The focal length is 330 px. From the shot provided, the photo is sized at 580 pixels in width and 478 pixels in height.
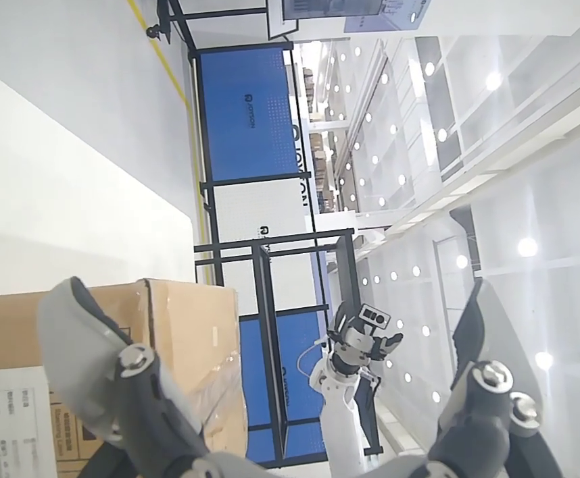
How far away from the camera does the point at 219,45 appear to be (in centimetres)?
354.8

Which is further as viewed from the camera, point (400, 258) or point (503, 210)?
point (400, 258)

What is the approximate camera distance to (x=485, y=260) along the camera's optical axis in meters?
5.322

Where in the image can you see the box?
(194, 326)

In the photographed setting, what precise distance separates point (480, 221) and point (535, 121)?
1855mm

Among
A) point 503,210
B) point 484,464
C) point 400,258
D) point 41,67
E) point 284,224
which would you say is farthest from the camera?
point 400,258

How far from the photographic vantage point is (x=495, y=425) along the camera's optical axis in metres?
0.061

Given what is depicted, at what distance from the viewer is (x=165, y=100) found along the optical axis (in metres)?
2.744

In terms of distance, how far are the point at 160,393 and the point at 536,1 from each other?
4.591 m

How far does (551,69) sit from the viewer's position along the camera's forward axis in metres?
4.043

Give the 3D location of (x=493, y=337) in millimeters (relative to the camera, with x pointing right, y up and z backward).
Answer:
(60, -29, -88)

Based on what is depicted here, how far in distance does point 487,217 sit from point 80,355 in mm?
6322

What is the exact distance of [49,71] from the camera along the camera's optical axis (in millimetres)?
1423

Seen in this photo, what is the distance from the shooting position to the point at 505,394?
6.7cm

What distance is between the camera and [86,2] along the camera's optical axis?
1.764 m

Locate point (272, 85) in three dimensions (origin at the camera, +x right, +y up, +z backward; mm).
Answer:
(-181, 1584, -3492)

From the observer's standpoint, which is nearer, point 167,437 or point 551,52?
point 167,437

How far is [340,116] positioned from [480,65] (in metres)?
2.643
